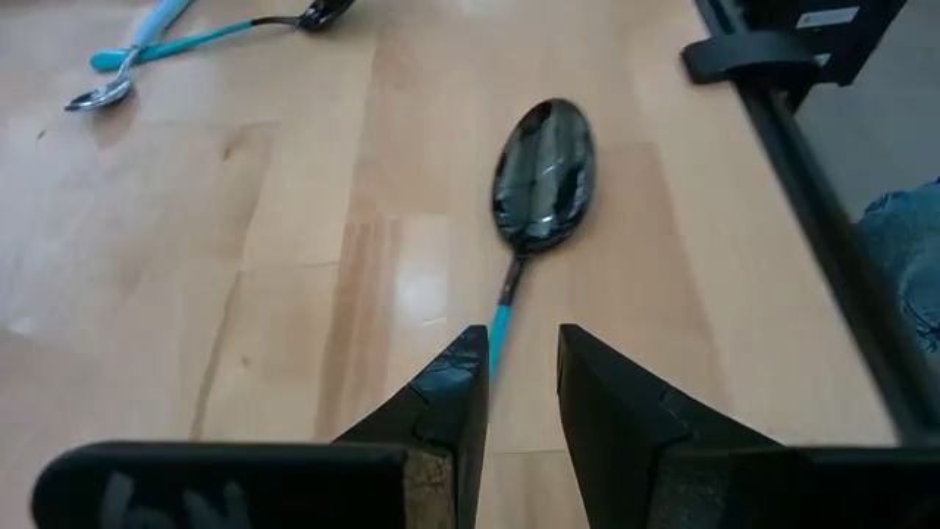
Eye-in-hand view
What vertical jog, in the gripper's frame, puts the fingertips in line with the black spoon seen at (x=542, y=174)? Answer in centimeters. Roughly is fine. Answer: 3 up
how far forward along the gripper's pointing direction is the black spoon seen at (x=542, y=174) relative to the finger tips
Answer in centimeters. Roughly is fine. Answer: 9
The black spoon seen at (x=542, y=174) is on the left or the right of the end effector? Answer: right
